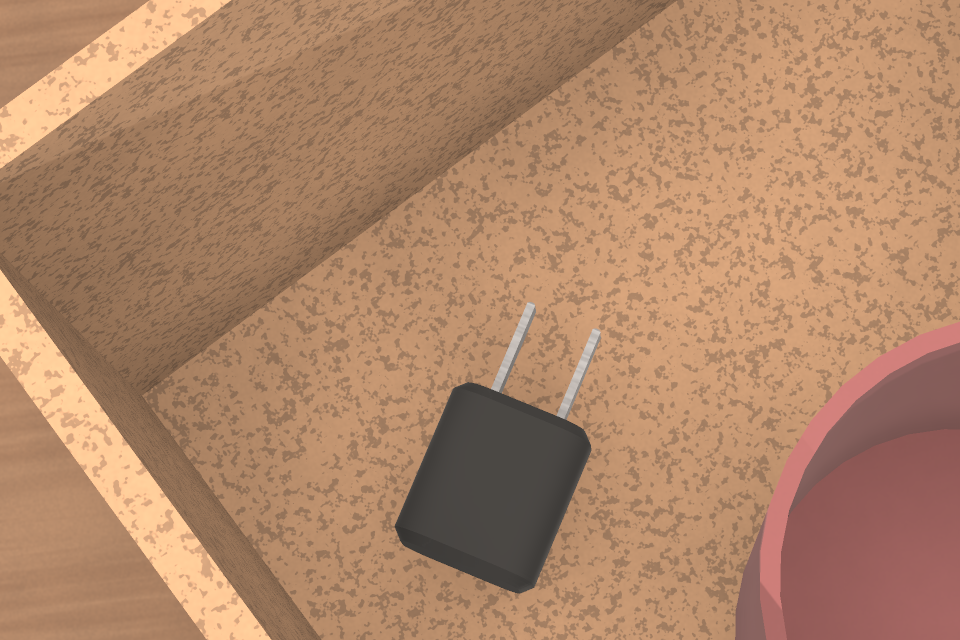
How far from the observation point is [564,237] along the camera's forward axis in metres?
0.582

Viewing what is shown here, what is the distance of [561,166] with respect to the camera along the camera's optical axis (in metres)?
0.585

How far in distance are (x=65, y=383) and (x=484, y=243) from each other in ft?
0.595

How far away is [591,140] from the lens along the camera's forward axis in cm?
58.5

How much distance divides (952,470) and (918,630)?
0.097 feet

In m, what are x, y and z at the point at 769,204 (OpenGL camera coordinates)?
(0.053, 0.021, -0.582)

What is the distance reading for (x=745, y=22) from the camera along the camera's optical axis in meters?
0.588

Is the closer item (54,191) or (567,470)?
(54,191)

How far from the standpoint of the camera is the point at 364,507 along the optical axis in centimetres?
57.5

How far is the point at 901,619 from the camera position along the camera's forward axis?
1.848 ft

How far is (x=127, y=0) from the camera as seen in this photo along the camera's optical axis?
59.7cm

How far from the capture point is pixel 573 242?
22.92 inches

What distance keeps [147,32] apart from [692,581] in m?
0.192

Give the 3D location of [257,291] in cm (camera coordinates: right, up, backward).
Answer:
(-4.0, 0.5, -57.0)

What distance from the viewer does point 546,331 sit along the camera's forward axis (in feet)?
1.901

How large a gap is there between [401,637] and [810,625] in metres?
0.074

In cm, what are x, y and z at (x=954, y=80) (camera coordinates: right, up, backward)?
(8.8, 4.4, -58.4)

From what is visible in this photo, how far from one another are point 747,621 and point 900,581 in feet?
0.206

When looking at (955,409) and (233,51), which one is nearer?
(233,51)

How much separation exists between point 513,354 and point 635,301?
2.9 cm

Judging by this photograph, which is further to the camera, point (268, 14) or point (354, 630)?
point (354, 630)
